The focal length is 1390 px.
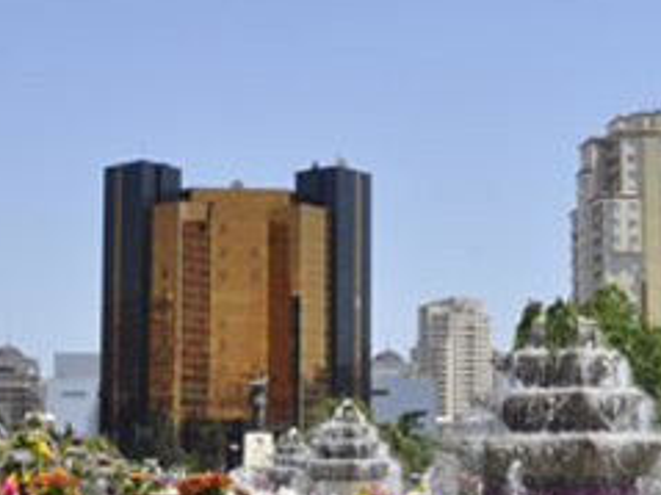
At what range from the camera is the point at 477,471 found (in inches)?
796

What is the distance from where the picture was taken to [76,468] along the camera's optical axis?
103 feet

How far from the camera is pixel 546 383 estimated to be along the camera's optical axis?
20562 mm

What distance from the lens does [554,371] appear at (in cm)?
2045

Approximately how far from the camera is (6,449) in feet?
87.1

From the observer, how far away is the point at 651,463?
19.6 metres

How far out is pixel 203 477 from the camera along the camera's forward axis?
633 inches

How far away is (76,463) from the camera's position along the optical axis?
31.6 m

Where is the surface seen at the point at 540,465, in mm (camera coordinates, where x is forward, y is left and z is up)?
(19704, -3029, -3147)

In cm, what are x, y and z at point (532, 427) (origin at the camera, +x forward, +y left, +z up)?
(2033, -299, -267)

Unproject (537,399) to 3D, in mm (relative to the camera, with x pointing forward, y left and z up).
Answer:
(20252, -3061, -2244)

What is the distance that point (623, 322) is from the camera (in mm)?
71355
